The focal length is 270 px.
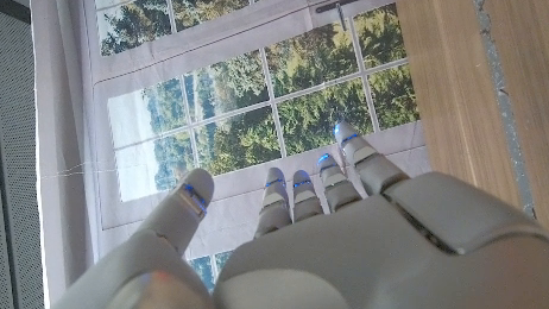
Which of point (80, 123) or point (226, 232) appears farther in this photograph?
point (80, 123)

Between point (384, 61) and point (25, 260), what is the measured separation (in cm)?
153.0

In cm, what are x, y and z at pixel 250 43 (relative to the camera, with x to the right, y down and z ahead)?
(-5.2, -23.3, 61.5)

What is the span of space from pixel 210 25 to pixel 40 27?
456 mm

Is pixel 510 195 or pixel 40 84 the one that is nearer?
pixel 510 195

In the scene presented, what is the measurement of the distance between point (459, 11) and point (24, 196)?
1.64 m

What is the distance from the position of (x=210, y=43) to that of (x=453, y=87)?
1.688ft

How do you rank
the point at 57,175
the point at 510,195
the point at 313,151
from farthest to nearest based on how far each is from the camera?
the point at 57,175 > the point at 313,151 > the point at 510,195

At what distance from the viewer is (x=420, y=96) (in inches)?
19.27

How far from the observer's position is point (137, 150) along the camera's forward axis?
2.177 ft

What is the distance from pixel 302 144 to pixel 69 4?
710mm

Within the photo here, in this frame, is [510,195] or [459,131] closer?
[510,195]

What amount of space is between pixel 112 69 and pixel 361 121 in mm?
619

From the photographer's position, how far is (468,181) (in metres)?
0.35

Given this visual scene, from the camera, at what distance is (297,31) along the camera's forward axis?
0.59m

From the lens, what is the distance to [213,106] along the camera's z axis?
2.051ft

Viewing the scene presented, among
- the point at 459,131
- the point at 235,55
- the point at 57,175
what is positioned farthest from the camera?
the point at 57,175

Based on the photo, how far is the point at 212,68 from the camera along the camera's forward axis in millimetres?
633

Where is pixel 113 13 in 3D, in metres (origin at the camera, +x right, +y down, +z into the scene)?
(-0.405, -0.330, 0.717)

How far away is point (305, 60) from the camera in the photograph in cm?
57.8

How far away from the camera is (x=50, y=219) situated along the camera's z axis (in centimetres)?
67.2

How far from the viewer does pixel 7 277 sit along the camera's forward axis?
1147 mm

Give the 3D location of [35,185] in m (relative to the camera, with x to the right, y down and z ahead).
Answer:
(-1.058, 0.129, 1.291)
